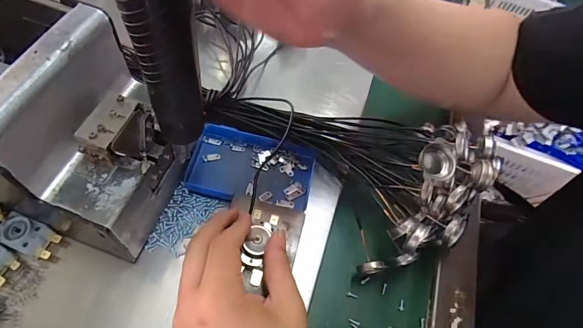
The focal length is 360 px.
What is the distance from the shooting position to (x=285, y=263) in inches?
10.25

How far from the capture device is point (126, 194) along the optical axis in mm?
233

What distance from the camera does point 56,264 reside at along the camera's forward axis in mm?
283

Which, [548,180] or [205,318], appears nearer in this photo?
[205,318]

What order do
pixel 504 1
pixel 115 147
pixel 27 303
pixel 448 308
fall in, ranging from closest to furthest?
pixel 115 147
pixel 27 303
pixel 448 308
pixel 504 1

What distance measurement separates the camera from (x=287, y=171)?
0.35m

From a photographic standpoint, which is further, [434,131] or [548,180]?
[548,180]

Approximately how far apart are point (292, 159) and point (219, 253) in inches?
5.64

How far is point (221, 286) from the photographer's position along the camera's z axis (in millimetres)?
215

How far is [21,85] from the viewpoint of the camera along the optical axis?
0.19m

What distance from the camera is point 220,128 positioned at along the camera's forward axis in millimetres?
348

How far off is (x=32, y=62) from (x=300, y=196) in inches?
9.13

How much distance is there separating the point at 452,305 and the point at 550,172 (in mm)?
960

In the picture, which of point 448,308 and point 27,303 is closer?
point 27,303

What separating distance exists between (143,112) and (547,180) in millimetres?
1239

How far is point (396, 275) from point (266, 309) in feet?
0.50

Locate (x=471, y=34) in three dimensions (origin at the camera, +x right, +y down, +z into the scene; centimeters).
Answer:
(15.6, -11.4, 33.3)

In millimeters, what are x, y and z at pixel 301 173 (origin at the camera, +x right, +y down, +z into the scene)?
(7, 9, 347)

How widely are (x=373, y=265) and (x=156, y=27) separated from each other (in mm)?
247

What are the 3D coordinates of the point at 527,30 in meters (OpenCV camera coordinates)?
(0.205, -0.117, 0.338)

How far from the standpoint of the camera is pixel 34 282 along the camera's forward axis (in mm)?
271

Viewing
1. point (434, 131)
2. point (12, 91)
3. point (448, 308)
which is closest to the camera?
point (12, 91)

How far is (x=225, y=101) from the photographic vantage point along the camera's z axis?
0.36m
